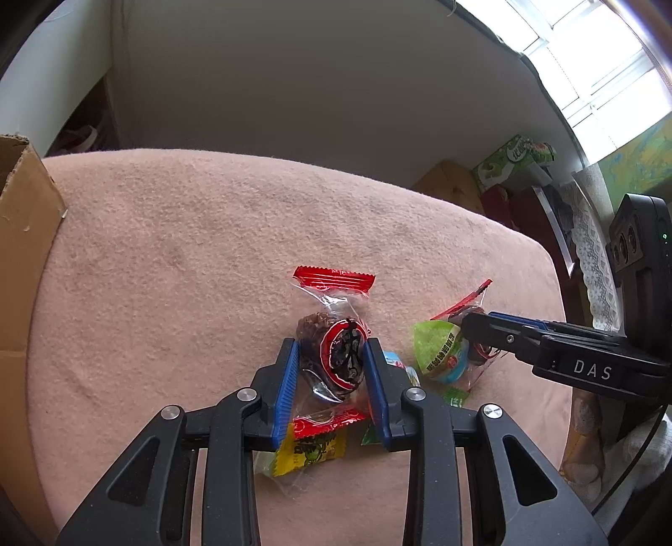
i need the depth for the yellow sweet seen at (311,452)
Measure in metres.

About 0.107 meters from the camera.

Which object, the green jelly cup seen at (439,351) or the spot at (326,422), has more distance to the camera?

The green jelly cup seen at (439,351) is more distant.

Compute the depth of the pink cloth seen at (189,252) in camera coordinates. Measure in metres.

Around 0.124 meters.

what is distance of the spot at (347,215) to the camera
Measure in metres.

Roughly 0.171 meters.

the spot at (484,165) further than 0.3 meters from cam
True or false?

True

